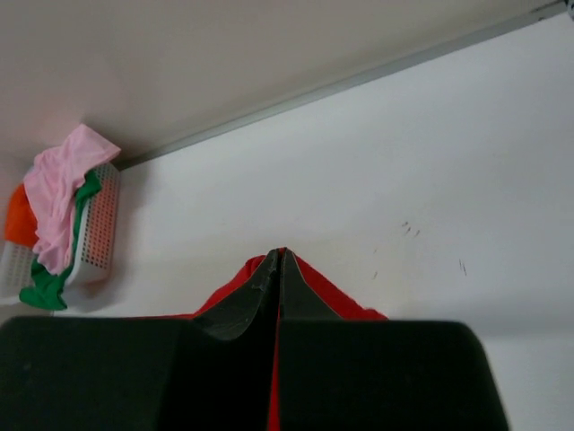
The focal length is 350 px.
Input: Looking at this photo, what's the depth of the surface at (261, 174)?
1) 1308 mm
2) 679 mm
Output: 2)
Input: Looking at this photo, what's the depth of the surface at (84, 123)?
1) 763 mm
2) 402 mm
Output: 1)
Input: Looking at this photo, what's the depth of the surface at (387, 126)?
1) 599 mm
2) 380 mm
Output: 1)
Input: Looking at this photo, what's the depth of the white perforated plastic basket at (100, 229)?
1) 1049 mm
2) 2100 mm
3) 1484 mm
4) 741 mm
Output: 4)
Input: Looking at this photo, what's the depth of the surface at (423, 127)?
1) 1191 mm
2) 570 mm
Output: 2)
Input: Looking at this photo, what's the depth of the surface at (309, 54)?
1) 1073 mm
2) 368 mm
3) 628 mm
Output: 3)
